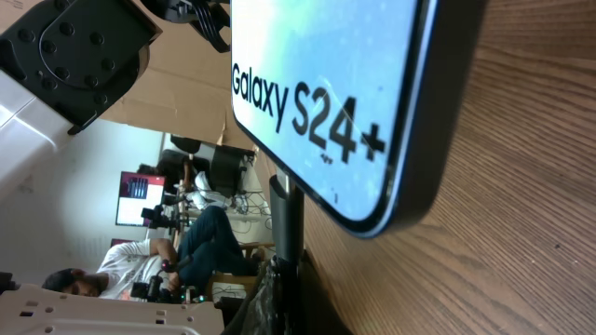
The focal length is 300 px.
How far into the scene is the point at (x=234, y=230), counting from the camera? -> Roughly 3169 mm from the viewpoint.
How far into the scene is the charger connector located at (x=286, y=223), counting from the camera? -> Roughly 83 mm from the viewpoint.
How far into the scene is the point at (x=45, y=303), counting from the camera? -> Roughly 261 mm from the viewpoint.
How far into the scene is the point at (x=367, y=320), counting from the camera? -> Roughly 362 mm from the viewpoint.
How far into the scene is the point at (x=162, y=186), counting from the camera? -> Roughly 3407 mm from the viewpoint.
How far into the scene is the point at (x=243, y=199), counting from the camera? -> Roughly 3374 mm from the viewpoint.
